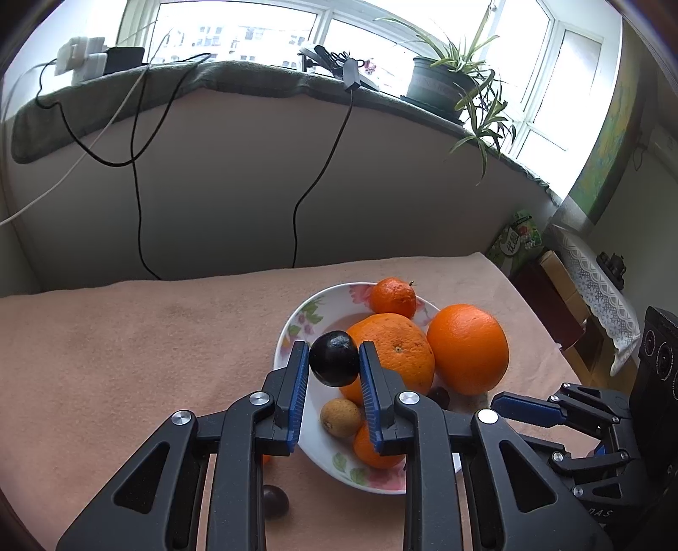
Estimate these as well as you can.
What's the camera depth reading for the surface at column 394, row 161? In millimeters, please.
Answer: Around 388 millimeters.
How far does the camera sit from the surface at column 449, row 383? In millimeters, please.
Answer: About 173 millimeters.
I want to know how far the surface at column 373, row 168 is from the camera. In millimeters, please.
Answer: Looks like 382 millimeters.
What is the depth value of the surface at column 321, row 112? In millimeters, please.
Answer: It's 286 millimeters away.
